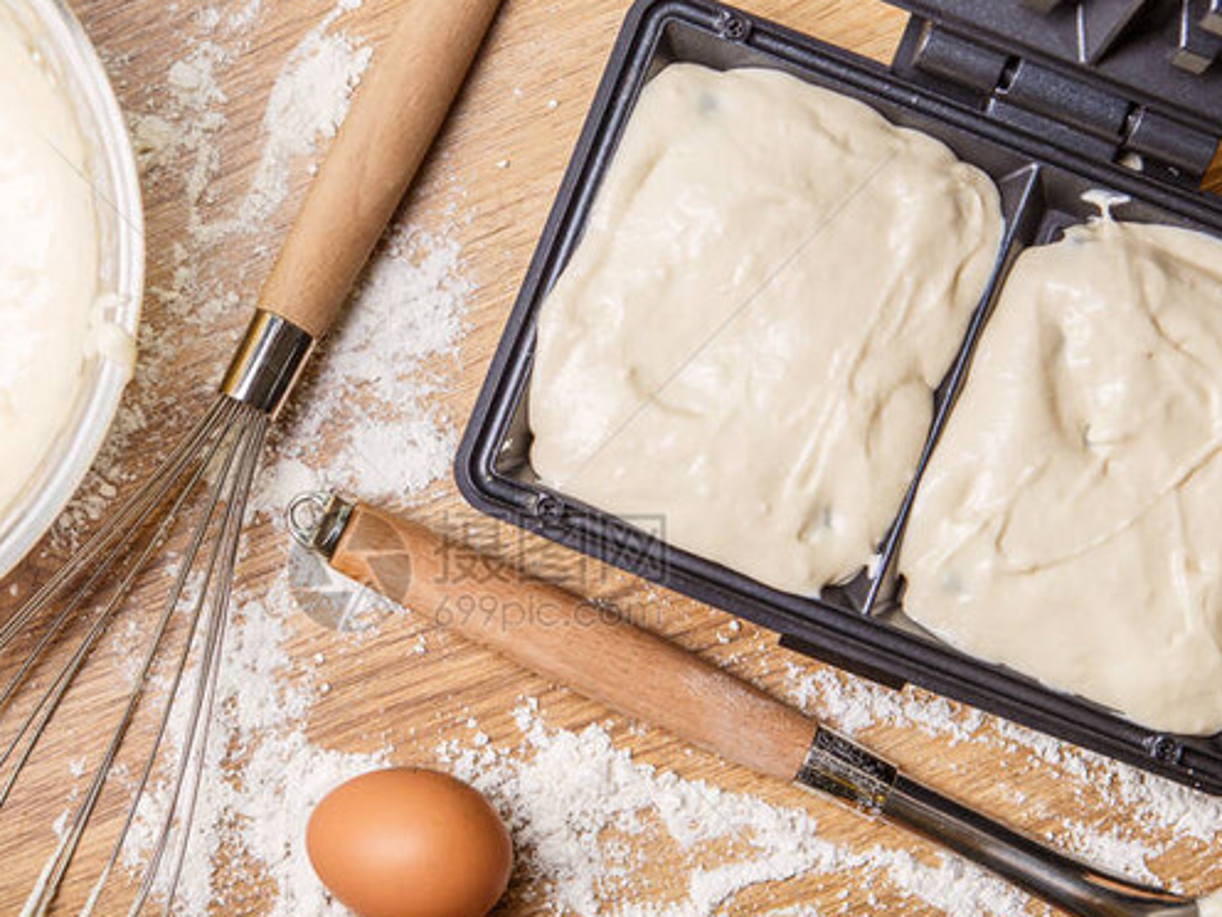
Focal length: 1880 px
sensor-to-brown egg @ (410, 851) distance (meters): 0.510
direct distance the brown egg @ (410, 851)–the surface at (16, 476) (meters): 0.148
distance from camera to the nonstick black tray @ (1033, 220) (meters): 0.500
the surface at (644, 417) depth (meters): 0.486
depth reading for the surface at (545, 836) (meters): 0.544
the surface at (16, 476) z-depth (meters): 0.512
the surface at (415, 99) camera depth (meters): 0.519
